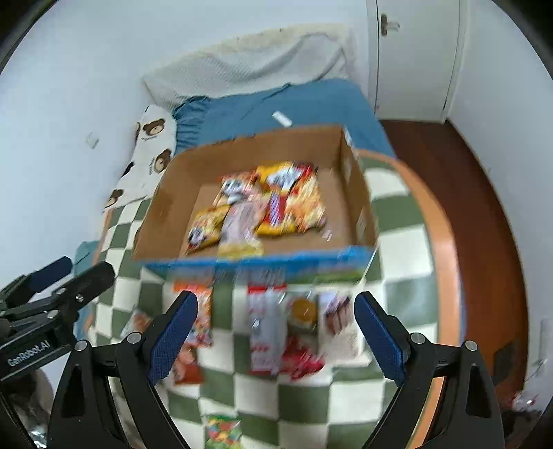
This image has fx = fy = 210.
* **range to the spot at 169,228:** 36.4 cm
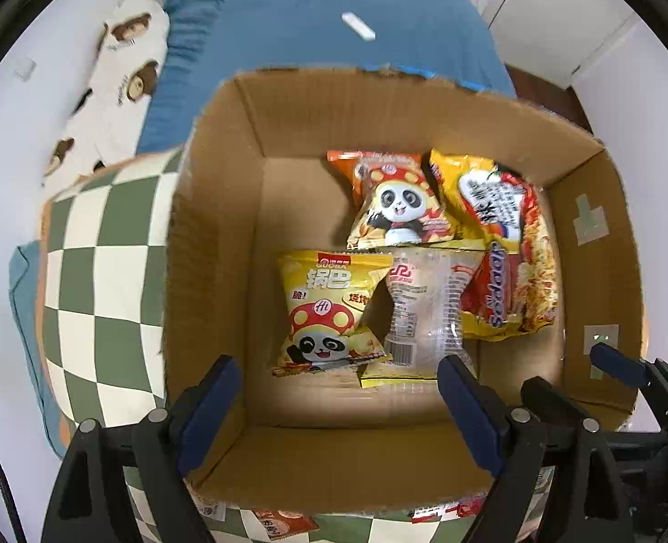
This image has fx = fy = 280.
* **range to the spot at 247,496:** 10.2 cm
